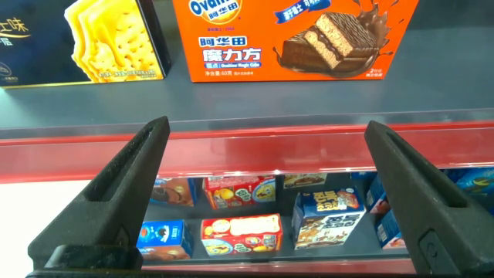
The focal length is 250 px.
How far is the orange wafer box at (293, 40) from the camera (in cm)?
20.3
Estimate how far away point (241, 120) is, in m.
0.207
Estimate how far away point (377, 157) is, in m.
0.116
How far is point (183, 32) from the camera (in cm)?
19.9
